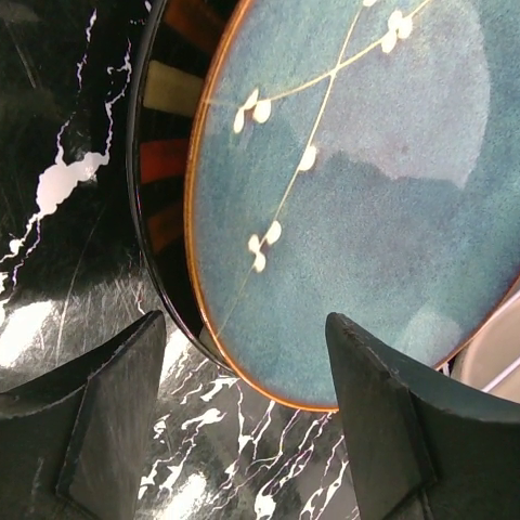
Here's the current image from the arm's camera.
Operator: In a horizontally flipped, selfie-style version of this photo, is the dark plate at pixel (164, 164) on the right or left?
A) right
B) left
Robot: A) right
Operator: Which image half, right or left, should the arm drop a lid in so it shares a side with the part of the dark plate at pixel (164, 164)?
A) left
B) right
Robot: A) left
